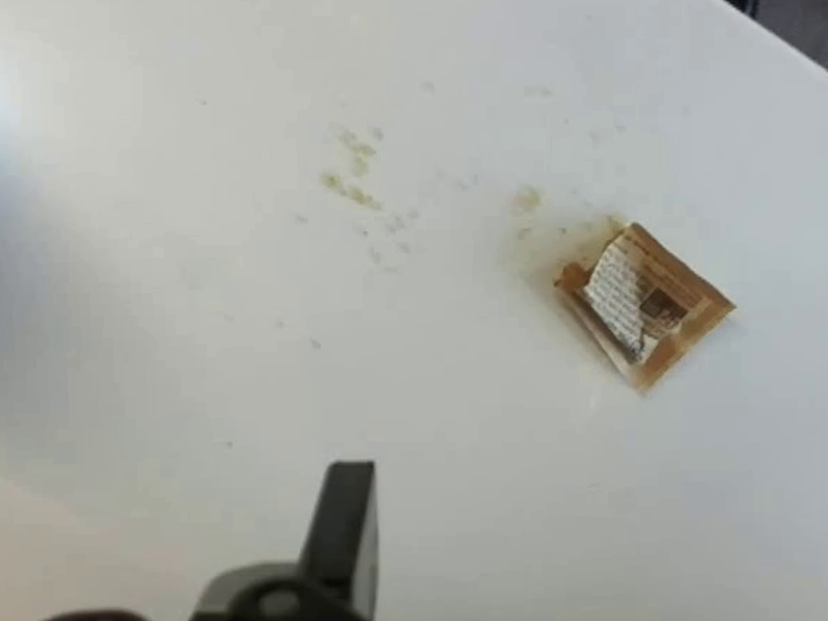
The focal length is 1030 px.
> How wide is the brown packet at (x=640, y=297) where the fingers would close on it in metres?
0.048 m
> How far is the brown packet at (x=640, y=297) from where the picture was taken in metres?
0.366 m
